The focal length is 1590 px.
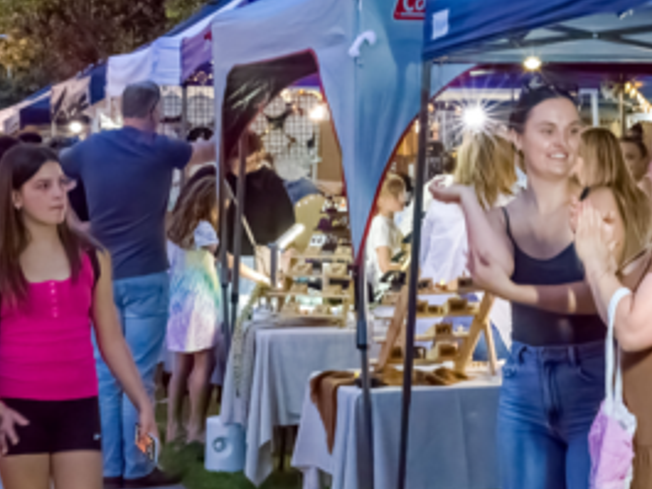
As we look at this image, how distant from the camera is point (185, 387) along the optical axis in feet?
34.1

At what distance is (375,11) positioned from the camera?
5764mm

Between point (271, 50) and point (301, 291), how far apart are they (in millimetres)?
1861

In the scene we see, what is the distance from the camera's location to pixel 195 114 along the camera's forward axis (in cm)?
2739

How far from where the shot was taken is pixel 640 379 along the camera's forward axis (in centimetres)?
380

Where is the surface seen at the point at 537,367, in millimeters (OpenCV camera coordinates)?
(587, 341, 4378)

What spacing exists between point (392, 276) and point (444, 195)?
3895 millimetres

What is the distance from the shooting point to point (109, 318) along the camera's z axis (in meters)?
5.17

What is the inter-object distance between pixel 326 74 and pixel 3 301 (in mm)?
1829

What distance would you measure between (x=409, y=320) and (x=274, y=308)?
134 inches

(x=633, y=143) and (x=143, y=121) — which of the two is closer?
(x=633, y=143)

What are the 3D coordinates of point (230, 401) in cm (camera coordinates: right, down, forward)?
(-49, 81, 824)

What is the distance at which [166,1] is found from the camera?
2818cm

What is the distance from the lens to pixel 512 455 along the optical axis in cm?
445

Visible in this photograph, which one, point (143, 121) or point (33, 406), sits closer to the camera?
point (33, 406)

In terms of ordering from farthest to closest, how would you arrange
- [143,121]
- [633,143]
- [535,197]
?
1. [143,121]
2. [633,143]
3. [535,197]

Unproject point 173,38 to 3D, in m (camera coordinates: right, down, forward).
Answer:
(-1.20, -1.63, 12.92)

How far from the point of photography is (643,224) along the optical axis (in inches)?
181

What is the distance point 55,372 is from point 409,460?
5.77 ft

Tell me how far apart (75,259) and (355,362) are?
3.22 meters

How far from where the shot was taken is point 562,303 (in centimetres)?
428

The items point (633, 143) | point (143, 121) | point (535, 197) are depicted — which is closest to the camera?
point (535, 197)
